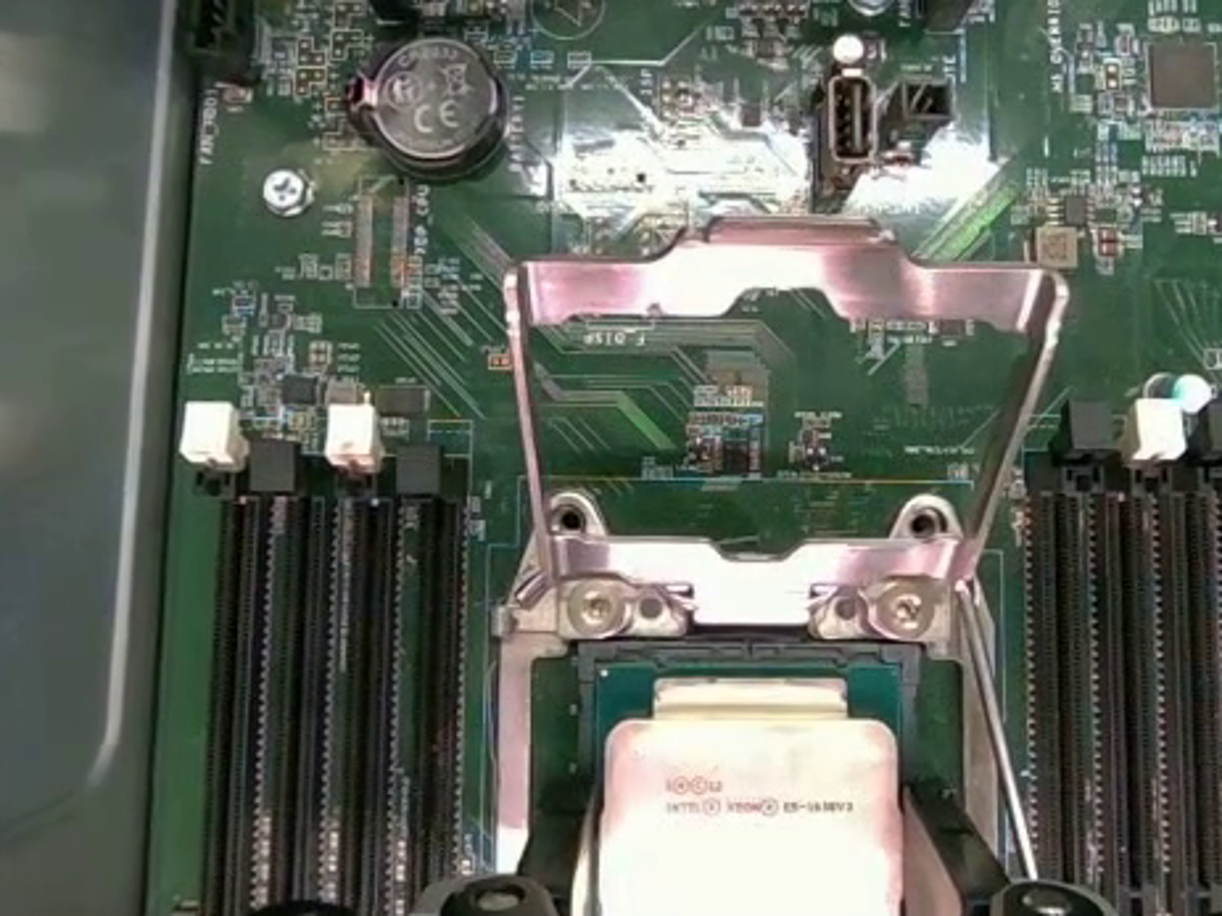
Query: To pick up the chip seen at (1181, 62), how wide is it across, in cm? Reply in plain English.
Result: I'd estimate 1.1 centimetres.
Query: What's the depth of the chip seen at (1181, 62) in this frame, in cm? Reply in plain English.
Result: 17.2 centimetres or so.
